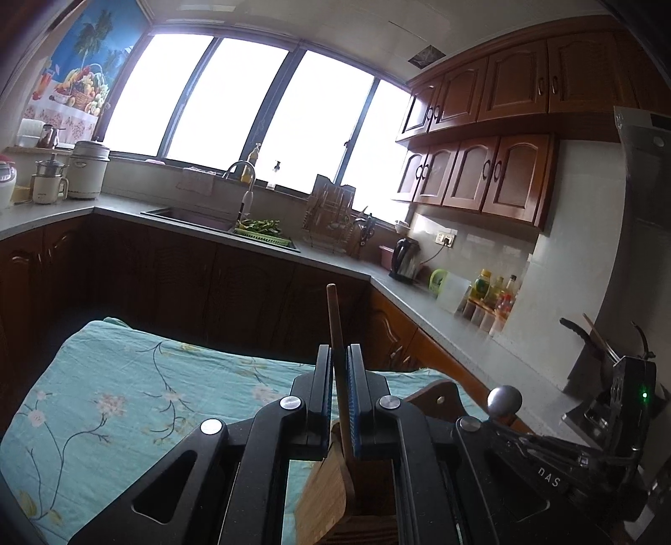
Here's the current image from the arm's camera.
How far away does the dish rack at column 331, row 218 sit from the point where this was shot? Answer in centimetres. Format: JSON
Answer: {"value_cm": 144.8}
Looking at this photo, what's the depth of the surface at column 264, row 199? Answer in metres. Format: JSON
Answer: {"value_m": 1.366}
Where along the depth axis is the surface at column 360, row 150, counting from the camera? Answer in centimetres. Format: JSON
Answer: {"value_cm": 159.6}
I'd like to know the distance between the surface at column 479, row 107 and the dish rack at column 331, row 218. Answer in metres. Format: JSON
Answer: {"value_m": 1.031}
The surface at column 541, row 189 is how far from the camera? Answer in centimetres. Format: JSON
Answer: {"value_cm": 76.9}
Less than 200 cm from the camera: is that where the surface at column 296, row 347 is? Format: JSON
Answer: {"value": true}
